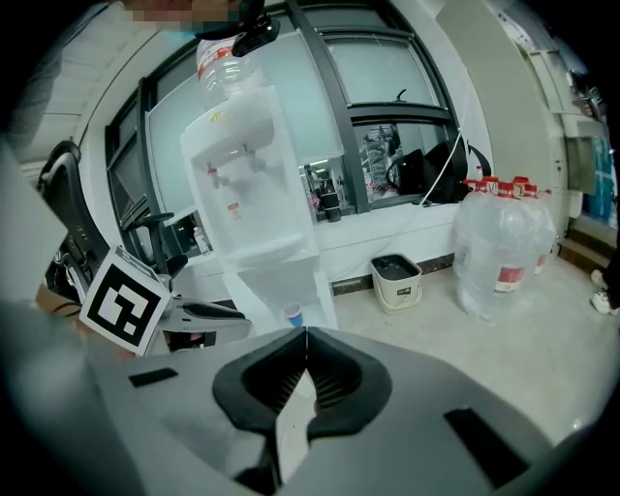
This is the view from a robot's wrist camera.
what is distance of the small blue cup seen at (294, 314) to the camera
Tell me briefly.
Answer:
About 54.4 cm from the camera.
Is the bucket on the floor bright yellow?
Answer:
No, the bucket is white with a dark top.
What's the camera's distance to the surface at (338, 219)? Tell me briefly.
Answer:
Close to 84.2 cm.
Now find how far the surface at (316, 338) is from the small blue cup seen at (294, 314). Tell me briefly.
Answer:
Around 49.3 cm, point to point.
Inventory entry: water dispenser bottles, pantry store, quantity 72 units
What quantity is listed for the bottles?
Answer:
The listed quantity is 72 units.
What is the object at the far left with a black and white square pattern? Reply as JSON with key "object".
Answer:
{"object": "marker cube"}
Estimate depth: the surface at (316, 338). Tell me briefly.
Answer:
I'd say 9.0 cm.
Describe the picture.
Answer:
A wide-angle view past a gripper shows a white water dispenser by dark-framed windows, with a small bucket and large water bottles on the floor and a patterned marker cube to the left.
